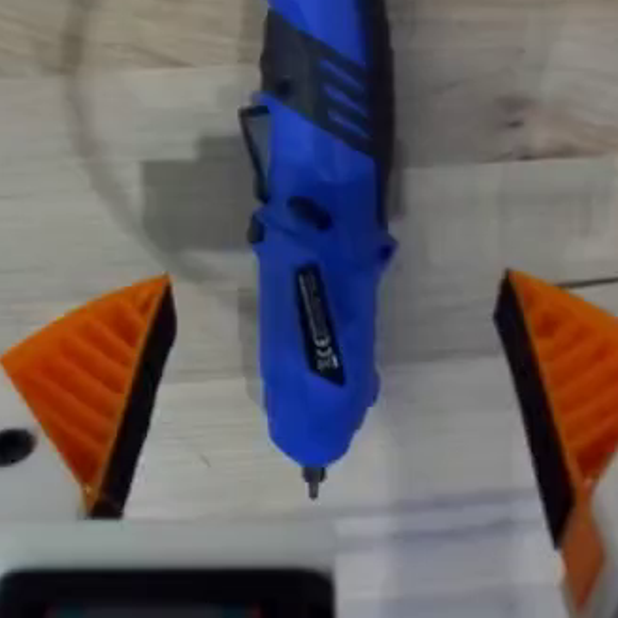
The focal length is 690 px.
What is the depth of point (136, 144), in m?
0.269
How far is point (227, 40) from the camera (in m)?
0.257
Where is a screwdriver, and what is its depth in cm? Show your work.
Location: (317, 240)
Endpoints: (251, 218), (387, 218)
Apparent size = 387 - 251 = 136 px
Real size ≈ 5.0 cm
Depth = focal length · real size / apparent size = 690 · 5.0 / 136 = 25.4 cm
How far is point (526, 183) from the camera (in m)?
0.286
